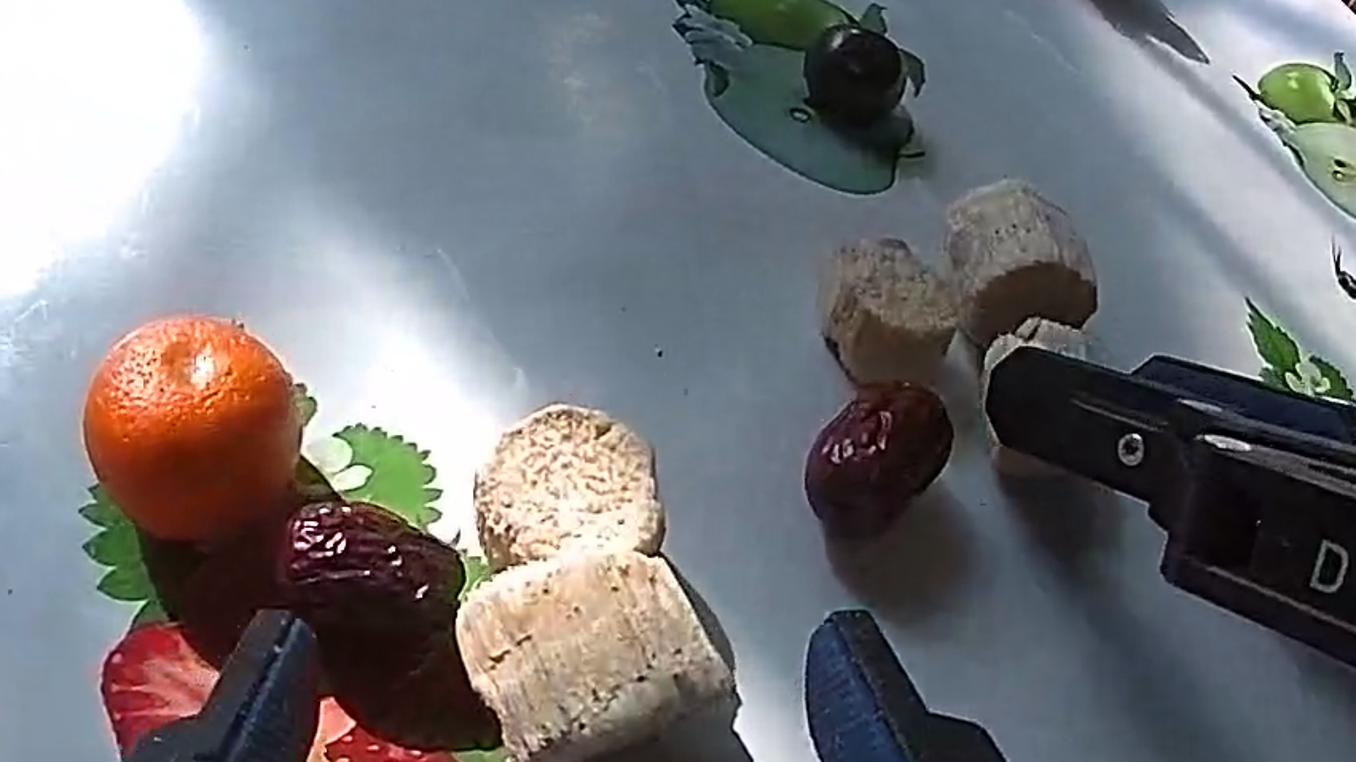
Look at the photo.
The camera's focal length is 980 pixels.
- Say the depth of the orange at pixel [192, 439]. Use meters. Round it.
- Approximately 0.13 m
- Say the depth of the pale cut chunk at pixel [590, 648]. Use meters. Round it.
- Approximately 0.12 m
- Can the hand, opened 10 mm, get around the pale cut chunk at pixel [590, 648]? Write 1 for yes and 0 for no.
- 0
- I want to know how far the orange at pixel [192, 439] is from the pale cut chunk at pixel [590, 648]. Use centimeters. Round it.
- Approximately 6 cm
